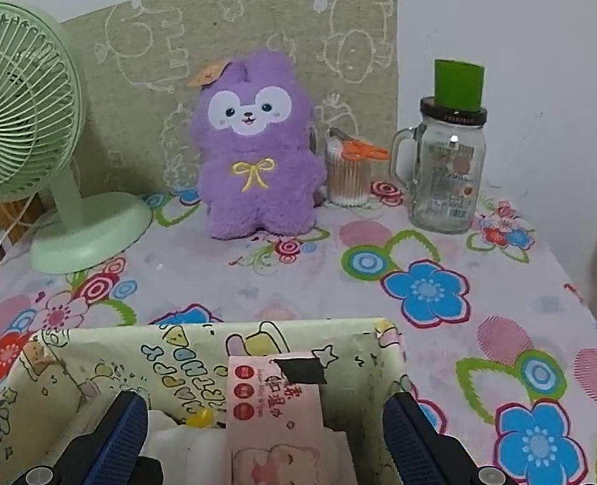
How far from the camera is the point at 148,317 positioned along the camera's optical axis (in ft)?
1.06

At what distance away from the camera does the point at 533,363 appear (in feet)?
0.85

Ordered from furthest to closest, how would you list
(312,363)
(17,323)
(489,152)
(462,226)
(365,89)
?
(489,152) → (365,89) → (462,226) → (17,323) → (312,363)

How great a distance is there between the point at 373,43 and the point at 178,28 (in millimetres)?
243

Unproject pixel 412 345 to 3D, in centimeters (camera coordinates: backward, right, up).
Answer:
(-28.6, 9.0, -7.8)

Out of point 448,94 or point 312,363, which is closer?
point 312,363

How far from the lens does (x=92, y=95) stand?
0.46 meters

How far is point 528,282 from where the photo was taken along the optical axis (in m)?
0.34

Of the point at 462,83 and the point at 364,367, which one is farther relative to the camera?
the point at 462,83

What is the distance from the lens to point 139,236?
0.44 metres

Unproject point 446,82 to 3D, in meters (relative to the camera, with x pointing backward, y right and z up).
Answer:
(-0.340, 0.147, 0.161)

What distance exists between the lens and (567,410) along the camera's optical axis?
0.723 feet

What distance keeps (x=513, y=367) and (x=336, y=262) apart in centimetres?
19.3

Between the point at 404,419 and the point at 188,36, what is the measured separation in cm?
48.4

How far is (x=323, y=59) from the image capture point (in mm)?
452

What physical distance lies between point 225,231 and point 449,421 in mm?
290

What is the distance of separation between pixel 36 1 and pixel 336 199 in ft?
1.65

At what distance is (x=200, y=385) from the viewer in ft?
0.62

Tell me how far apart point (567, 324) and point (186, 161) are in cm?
50.4

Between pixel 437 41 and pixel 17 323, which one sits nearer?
pixel 17 323

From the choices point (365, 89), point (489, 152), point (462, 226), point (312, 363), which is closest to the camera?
point (312, 363)

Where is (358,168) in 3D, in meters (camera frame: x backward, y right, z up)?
(-0.447, 0.070, 0.087)

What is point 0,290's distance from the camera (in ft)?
1.21
